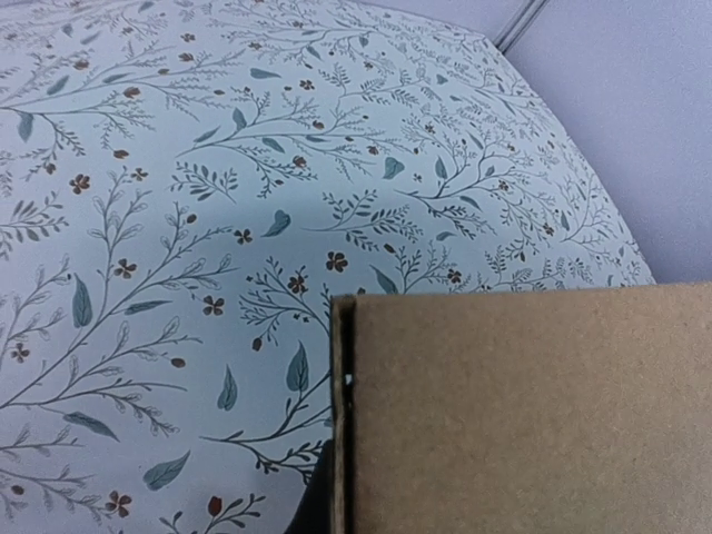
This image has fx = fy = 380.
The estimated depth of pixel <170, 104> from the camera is 28.1 cm.
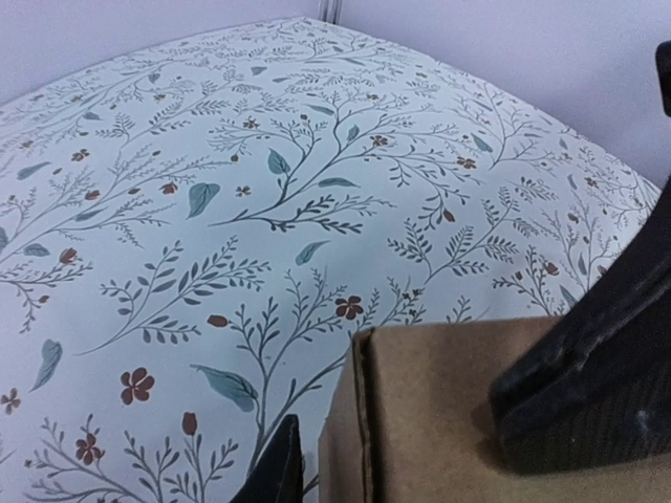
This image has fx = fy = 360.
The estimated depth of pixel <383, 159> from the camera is 26.4 cm.
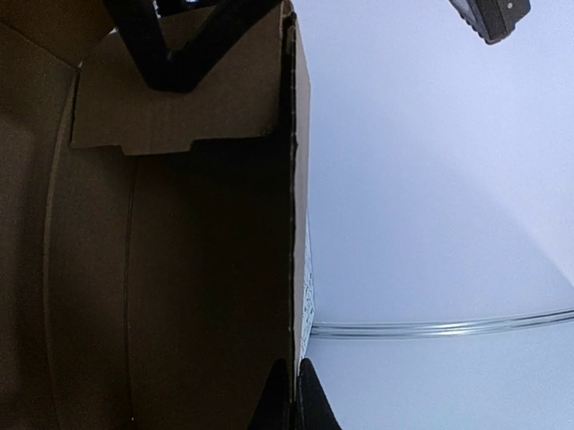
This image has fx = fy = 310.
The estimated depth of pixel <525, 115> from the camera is 50.8 cm.
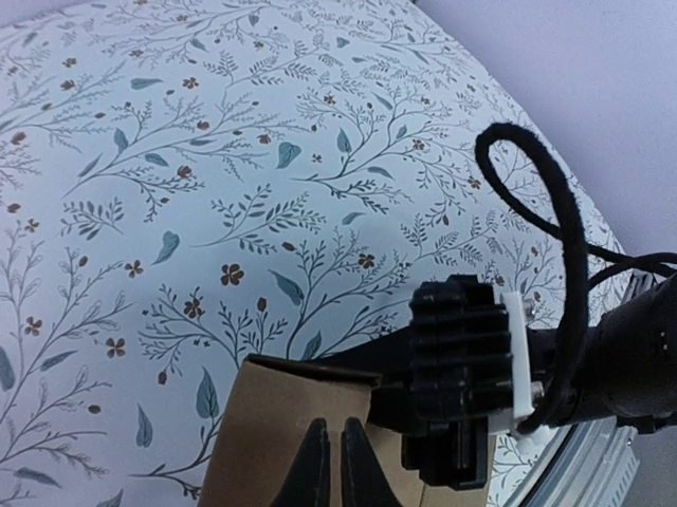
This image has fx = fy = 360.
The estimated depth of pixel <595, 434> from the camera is 28.5 cm.
